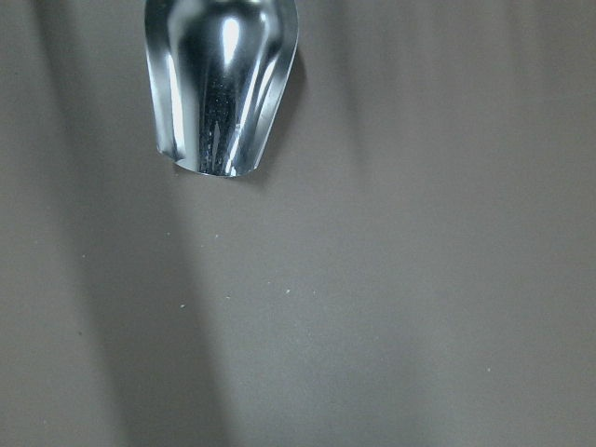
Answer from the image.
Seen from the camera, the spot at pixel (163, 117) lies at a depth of 11.6 in.
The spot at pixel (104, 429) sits 13.7 in from the camera.
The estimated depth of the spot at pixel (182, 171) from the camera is 12.6 in.
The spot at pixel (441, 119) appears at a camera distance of 12.6 in.
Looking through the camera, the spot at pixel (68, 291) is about 13.0 in away.
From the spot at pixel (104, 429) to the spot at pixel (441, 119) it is 14.2 in.
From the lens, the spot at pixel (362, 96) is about 12.4 in away.
